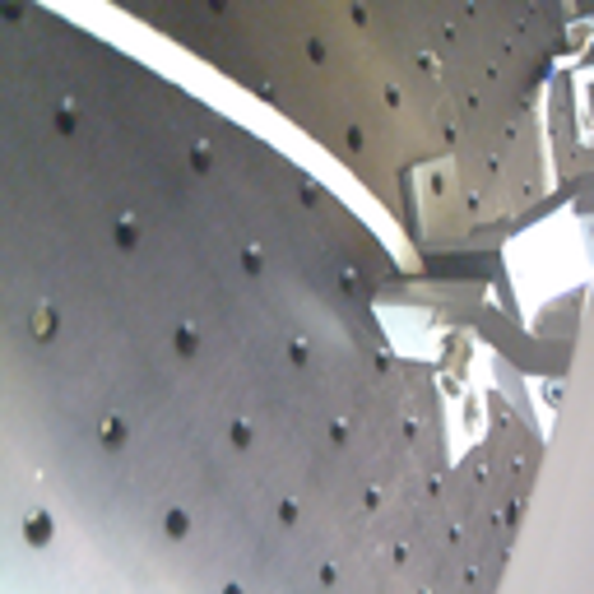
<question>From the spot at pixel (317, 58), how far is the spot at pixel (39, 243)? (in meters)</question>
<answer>0.094</answer>
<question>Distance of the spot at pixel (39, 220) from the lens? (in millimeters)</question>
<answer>96</answer>
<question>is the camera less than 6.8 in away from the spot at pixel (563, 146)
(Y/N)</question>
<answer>N</answer>
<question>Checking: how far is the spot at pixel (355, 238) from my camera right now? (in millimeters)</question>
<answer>151</answer>
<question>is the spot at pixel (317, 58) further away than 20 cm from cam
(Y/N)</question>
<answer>N</answer>
